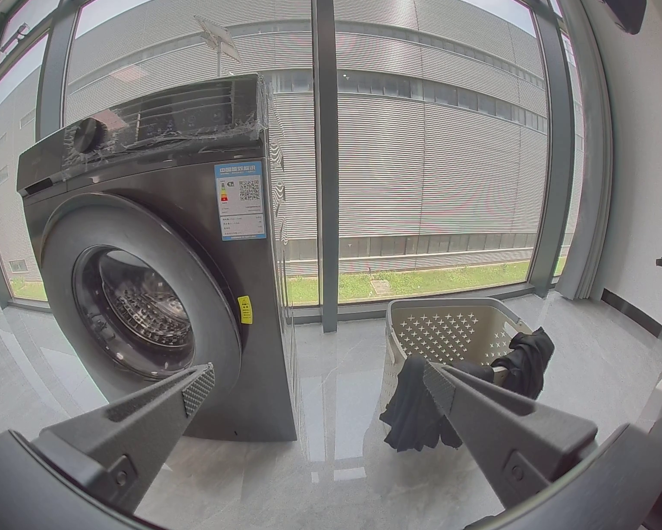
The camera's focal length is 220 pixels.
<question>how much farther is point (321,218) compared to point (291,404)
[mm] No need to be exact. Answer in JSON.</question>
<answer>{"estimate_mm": 377}</answer>
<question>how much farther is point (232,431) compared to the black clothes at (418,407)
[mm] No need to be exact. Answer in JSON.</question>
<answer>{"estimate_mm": 110}</answer>
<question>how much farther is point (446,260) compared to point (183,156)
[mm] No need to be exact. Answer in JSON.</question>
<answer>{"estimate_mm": 925}</answer>
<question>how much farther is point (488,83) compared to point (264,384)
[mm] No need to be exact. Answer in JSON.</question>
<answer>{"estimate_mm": 384}</answer>
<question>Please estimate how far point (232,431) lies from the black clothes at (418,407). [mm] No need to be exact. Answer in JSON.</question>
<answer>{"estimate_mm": 477}</answer>
